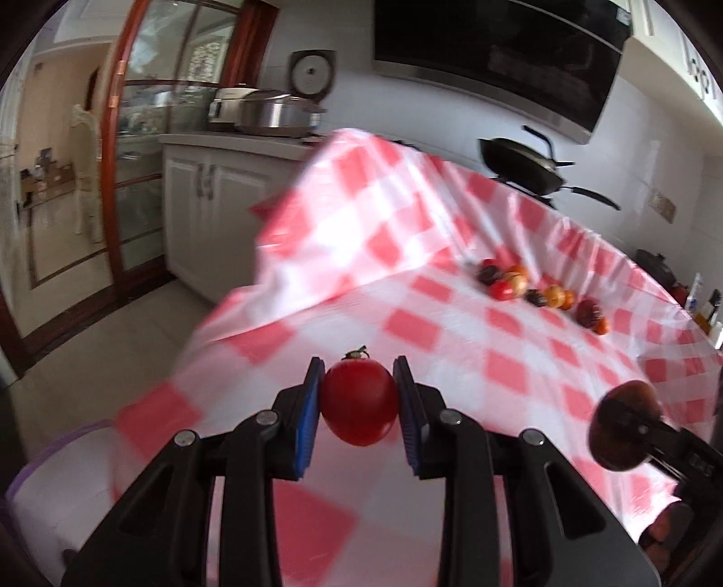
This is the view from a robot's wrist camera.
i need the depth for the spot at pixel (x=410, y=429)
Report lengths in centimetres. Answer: 8.0 cm
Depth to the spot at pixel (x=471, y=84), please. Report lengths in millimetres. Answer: 739 mm
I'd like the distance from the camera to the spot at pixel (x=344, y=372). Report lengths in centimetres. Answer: 10.6 cm
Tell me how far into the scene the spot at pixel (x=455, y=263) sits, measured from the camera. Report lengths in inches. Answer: 19.1 in
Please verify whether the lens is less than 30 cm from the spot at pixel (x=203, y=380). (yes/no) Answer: yes
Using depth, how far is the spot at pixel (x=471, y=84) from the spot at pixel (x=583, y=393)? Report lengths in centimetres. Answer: 104.0 cm
